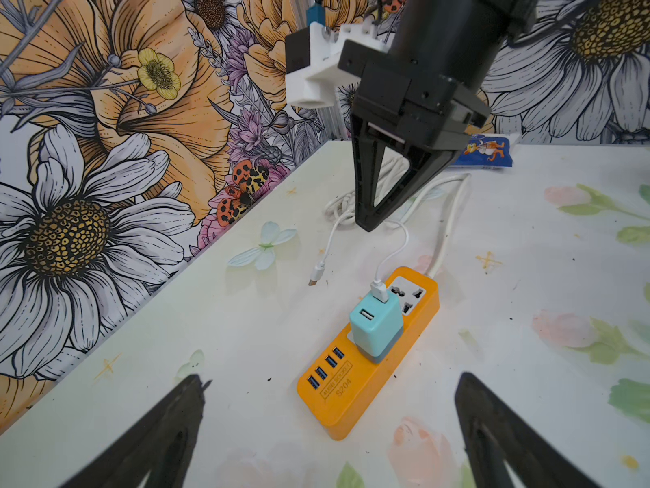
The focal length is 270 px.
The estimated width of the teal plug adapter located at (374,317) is 4.5 centimetres.
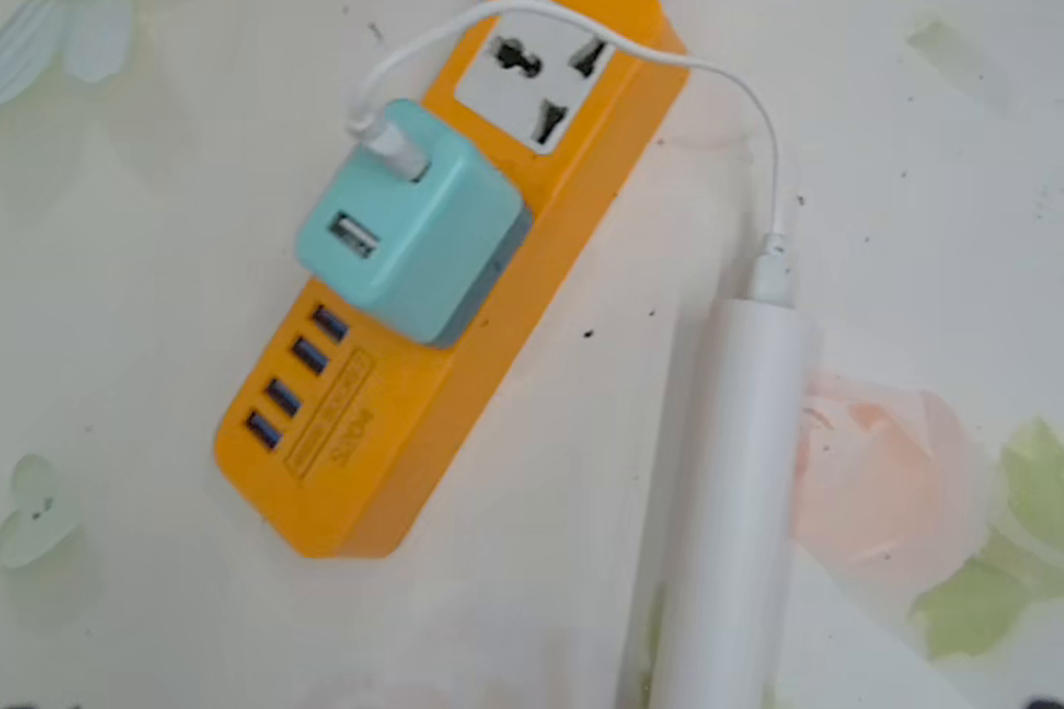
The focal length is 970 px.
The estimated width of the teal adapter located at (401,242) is 4.4 centimetres.
